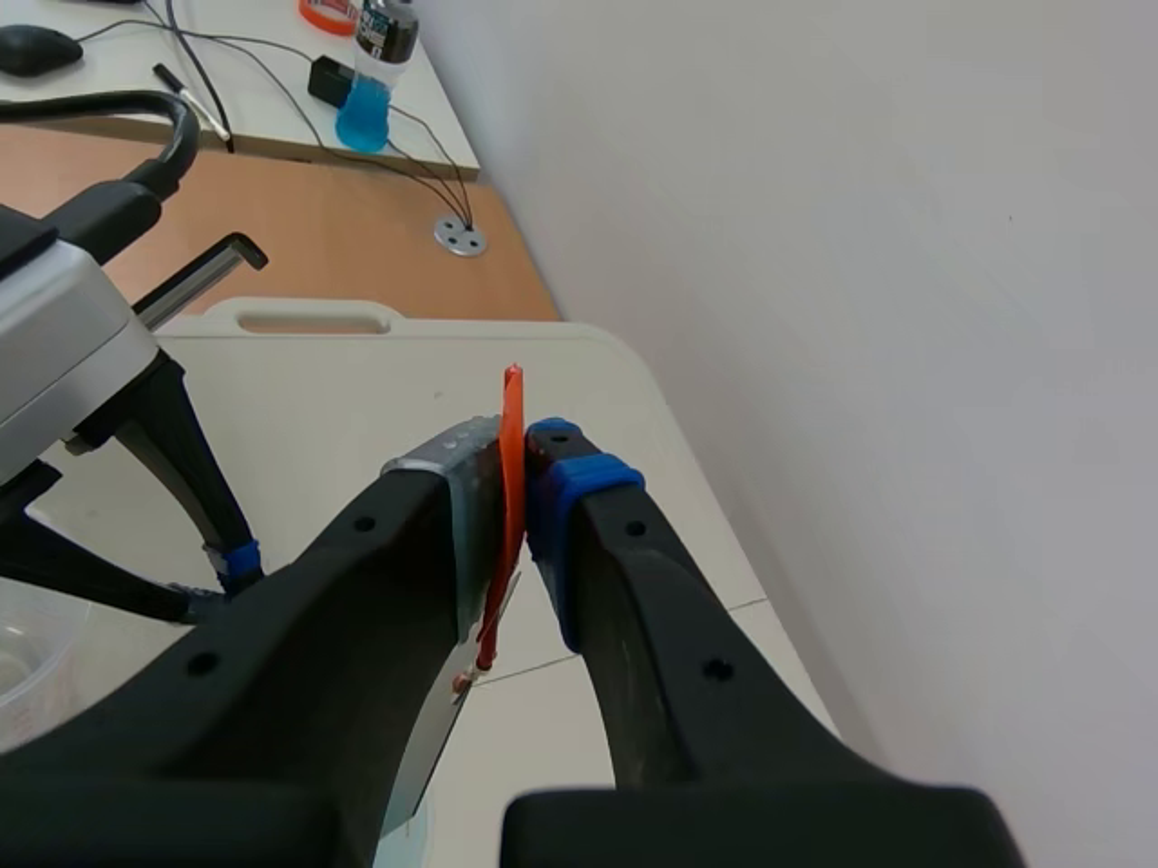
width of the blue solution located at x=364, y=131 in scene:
5.7 cm
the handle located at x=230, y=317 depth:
46.1 cm
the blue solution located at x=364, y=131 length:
9.2 cm
